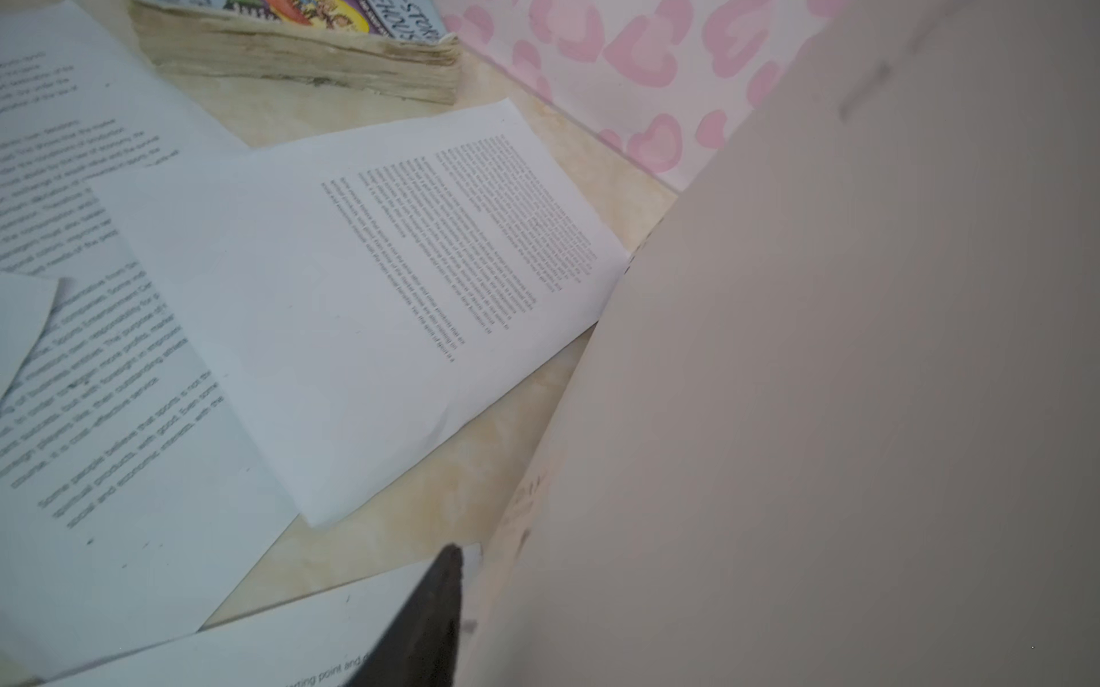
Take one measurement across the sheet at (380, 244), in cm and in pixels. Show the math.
True size: about 29.4 cm
Edge pixels: (203, 358), (539, 143)
Apparent size = sqrt((539 - 203)^2 + (358 - 143)^2) = 399 px
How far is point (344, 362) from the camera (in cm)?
21.5
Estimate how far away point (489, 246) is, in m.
0.289
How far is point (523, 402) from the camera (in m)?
0.250
